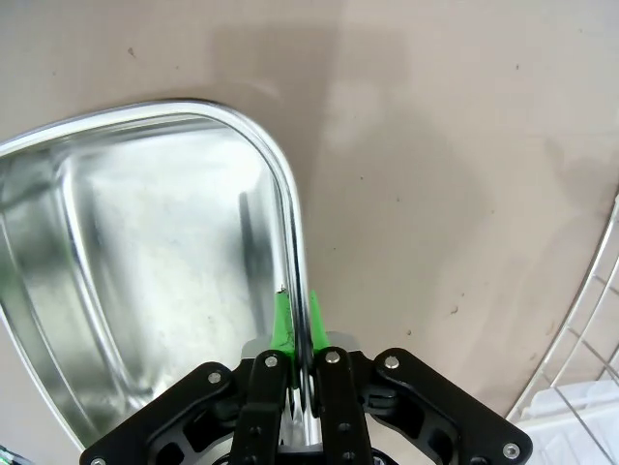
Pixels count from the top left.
What is the depth value of pixel (122, 162)?

0.134 meters

Now determine: pixel (604, 307) or pixel (297, 20), which is farther from the camera?

Pixel (604, 307)

Looking at this photo, what's the depth of pixel (160, 94)?

0.129 meters

What depth would a depth sensor at the camera report for pixel (400, 208)?

0.147 meters

I'm trying to tell which is farther from the camera, pixel (379, 31) or pixel (520, 366).

Pixel (520, 366)

Not the pixel distance, the real one: how far is pixel (379, 31) from pixel (160, 94)?

0.094 meters

Give me the direct distance from pixel (122, 162) to pixel (400, 208).

0.122 meters

